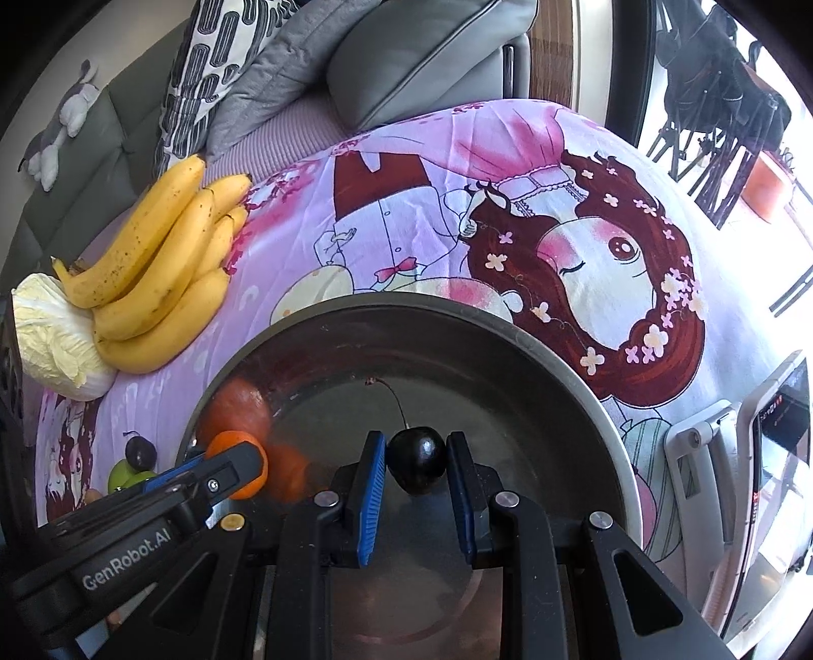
What is the camera-frame offset (left/right, up/down, forward/back) of the basin located at (508, 325) relative to the dark cherry located at (418, 457)? (Unit: m)
Answer: right: 0.04m / up: 0.05m / forward: 0.01m
Compared with 0.01m, is the dark cherry narrower? Write 1 for yes and 0 for no.
Answer: 0
